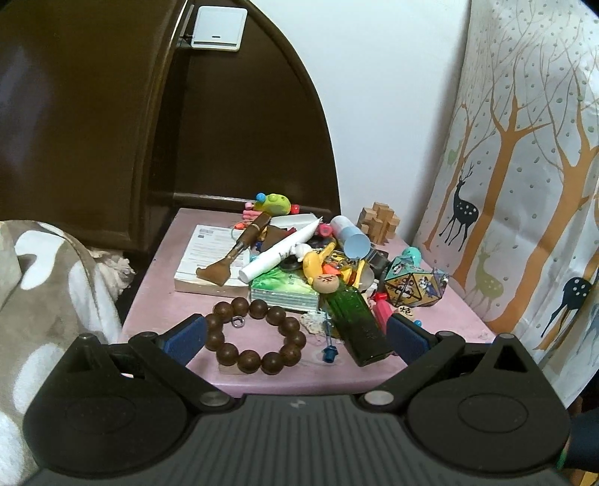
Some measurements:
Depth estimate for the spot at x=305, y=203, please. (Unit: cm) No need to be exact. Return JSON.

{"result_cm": 54}

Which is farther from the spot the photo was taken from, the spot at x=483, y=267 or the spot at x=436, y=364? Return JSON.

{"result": "spot at x=483, y=267"}

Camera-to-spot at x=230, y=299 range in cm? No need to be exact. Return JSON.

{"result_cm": 30}

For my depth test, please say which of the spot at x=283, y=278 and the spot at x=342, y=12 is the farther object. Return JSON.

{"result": "spot at x=342, y=12"}

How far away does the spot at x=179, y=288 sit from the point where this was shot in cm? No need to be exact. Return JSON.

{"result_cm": 28}

